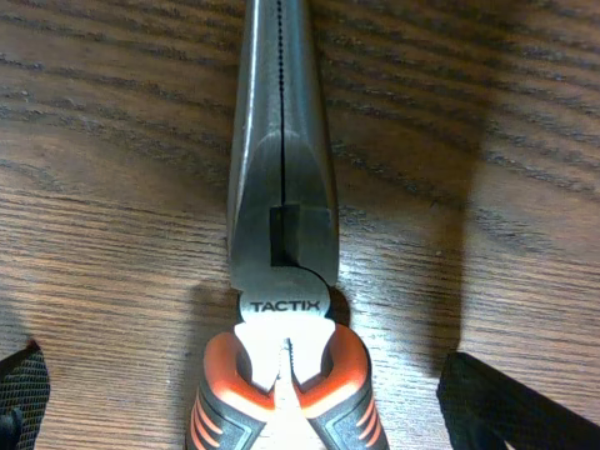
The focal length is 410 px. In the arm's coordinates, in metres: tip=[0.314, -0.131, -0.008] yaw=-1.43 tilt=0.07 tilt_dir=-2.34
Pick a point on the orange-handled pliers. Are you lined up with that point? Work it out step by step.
Orange-handled pliers: pixel (280, 208)
Spot straight below the gripper: (241, 372)
Gap right in the image ≈ 0.006 m
Gap up in the image ≈ 0.048 m
Image right, in the arm's axes = (cos(yaw), sin(yaw)) = (cos(-1.43), sin(-1.43)) = (0.140, -0.990)
Image up, in the arm's axes = (-sin(yaw), cos(yaw)) = (0.990, 0.140)
Move = gap right × image right + gap up × image up = 0.006 × (0.140, -0.990) + 0.048 × (0.990, 0.140) = (0.048, 0.001) m
New position = tip + move = (0.314, -0.131) + (0.048, 0.001) = (0.362, -0.130) m
Distance to move = √(0.048² + 0.001²) = 0.048 m
Lined up (within 0.02 m)? 0.048 ≥ 0.02, so no
